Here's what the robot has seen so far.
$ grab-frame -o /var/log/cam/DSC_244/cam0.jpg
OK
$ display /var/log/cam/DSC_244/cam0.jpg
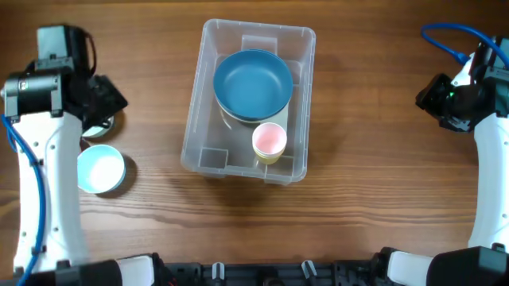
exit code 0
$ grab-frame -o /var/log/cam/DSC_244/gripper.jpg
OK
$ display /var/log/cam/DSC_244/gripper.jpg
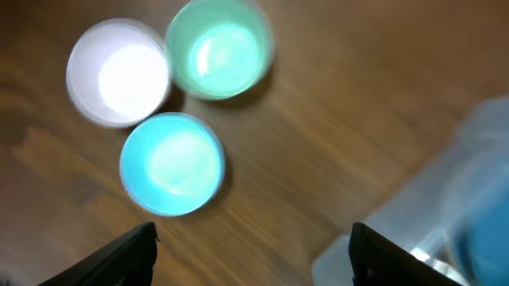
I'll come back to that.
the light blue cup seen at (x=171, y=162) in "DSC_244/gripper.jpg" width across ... 132 millimeters
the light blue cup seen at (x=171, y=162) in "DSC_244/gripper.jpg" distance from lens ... 345 millimeters
